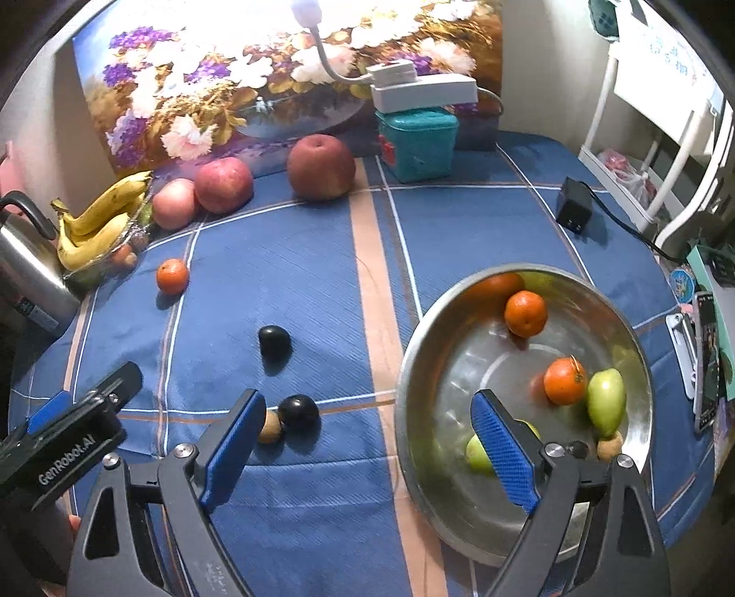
> Out of the point at (336, 418) and the point at (434, 94), which one is the farther away?
a. the point at (336, 418)
b. the point at (434, 94)
b
> At what distance from the camera does the point at (302, 356) appear?
a. 74.5 inches
b. 17.6 inches
c. 8.5 inches
d. 36.2 inches
c
> Give me the range from the camera to the point at (508, 473).
a. 2.9 inches
b. 1.8 inches
a
> Looking at this photo, what's the depth of the point at (601, 350)?
a. 2.9 inches
b. 12.0 inches
c. 4.7 inches
d. 7.5 inches
d
> Could you tell me how far apart the point at (302, 356) and the point at (336, 418) really are?
a. 2.2 inches
b. 1.0 inches
a
> Checking: how far is the point at (566, 290) from my camera right now?
a. 16.1 inches
b. 8.0 inches
b
> Let me check the distance from the point at (434, 94) to the point at (566, 290).
a. 18.6 inches
b. 9.4 inches
b
> distance from camera to the point at (527, 275)?
a. 13.0 inches
b. 8.1 inches
b
